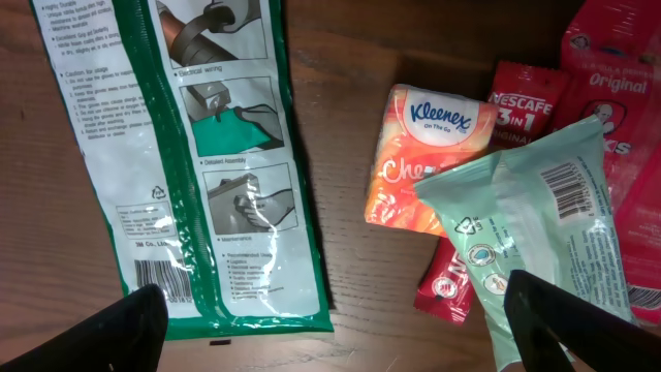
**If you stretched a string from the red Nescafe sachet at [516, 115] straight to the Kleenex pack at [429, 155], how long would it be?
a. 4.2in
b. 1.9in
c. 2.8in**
b

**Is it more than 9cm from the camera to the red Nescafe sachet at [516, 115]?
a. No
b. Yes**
b

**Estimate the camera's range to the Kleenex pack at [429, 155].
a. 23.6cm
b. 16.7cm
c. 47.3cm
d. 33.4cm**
b

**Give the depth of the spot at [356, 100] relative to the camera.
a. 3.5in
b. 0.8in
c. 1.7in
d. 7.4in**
d

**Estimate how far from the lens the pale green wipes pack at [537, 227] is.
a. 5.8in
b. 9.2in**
a

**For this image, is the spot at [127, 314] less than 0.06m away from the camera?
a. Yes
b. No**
b

